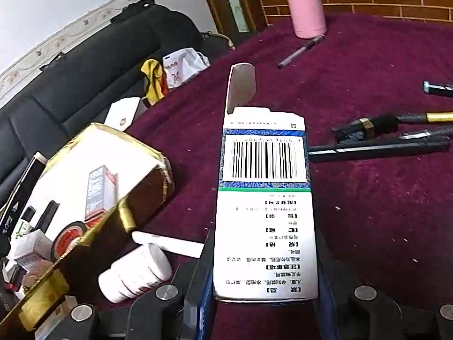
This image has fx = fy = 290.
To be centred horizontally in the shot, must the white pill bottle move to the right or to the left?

Right

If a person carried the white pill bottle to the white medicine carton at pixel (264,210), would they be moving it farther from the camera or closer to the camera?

Closer

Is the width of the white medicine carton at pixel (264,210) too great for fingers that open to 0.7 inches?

Yes

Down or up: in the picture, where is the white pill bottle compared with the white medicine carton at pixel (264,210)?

Down

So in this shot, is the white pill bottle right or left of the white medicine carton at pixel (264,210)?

Left

